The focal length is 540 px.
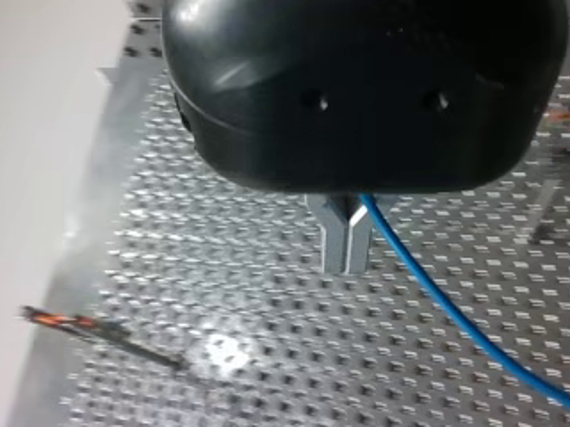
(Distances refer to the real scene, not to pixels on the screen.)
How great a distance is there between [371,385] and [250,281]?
130 millimetres

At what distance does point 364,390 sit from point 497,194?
19.4 centimetres

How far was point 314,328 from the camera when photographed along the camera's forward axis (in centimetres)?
43.0

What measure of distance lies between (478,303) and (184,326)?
0.238 meters

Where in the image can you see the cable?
(472, 330)

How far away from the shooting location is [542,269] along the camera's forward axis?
16.21 inches

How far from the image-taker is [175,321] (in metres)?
0.457

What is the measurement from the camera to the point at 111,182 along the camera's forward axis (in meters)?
0.531

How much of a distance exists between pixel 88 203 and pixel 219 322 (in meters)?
0.184

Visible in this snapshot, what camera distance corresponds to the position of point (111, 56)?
2.044 feet

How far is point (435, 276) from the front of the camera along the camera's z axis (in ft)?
1.400

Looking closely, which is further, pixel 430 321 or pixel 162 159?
pixel 162 159

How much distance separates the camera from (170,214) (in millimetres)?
503

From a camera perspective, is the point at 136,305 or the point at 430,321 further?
the point at 136,305

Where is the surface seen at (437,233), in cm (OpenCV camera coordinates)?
(12.6, 1.7, 44.2)

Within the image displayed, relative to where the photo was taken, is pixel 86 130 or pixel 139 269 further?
pixel 86 130

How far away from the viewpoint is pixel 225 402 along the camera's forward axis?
42.1cm

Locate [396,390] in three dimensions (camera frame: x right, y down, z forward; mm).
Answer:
(83, 132, 397)

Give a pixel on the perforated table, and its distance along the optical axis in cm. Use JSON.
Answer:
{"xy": [232, 294], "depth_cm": 45.7}
